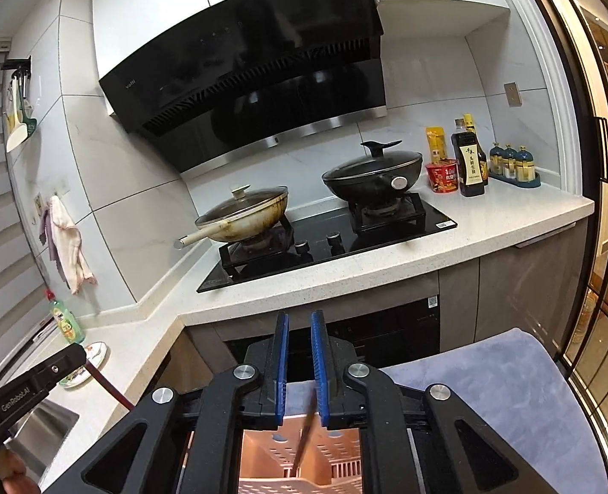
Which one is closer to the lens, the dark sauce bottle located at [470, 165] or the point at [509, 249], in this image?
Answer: Going with the point at [509, 249].
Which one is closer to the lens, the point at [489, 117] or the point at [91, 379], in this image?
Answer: Going with the point at [91, 379].
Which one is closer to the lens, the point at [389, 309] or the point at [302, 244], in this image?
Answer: Going with the point at [389, 309].
